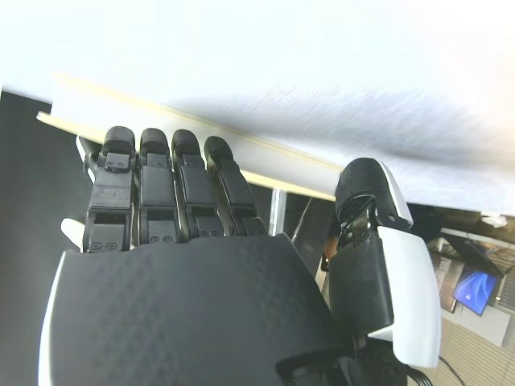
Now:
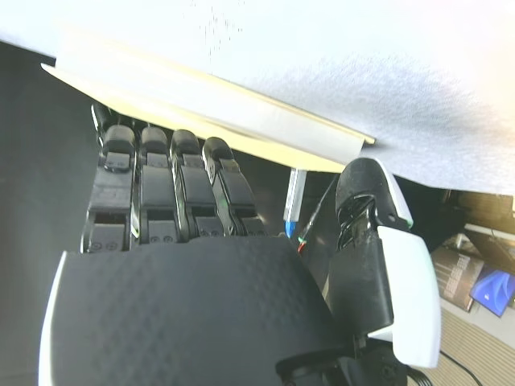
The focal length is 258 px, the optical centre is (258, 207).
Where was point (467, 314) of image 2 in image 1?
[451, 314]
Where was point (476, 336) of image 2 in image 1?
[461, 336]
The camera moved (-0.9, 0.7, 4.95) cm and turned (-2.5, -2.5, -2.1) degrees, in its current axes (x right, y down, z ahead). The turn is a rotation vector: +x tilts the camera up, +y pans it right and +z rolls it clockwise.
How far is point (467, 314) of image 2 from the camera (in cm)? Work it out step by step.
In image 1: (451, 314)
Lens distortion: too large to triangulate
Estimated depth ≈ 163.4 cm
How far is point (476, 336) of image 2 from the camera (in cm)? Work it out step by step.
In image 1: (461, 336)
Lens distortion: too large to triangulate
Estimated depth ≈ 156.5 cm
